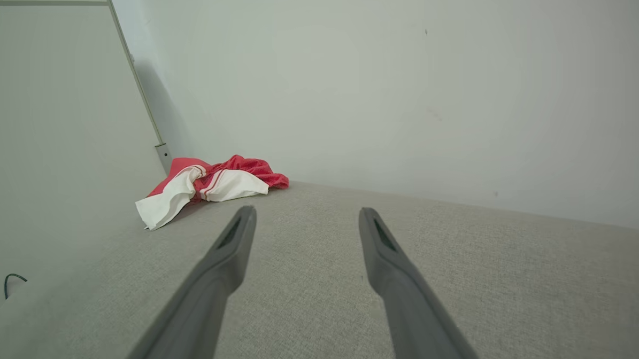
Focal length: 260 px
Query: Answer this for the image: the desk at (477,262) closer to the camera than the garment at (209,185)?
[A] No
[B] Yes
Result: [B]
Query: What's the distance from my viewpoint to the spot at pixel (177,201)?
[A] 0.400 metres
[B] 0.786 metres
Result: [A]
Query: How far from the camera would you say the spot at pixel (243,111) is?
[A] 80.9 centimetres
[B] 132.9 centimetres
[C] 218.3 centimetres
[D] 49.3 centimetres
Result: [A]
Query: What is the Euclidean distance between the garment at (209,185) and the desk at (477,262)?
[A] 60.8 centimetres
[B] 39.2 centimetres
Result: [B]
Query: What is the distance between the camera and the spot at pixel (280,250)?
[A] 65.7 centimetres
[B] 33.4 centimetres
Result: [B]
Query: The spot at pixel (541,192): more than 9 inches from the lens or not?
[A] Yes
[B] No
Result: [A]
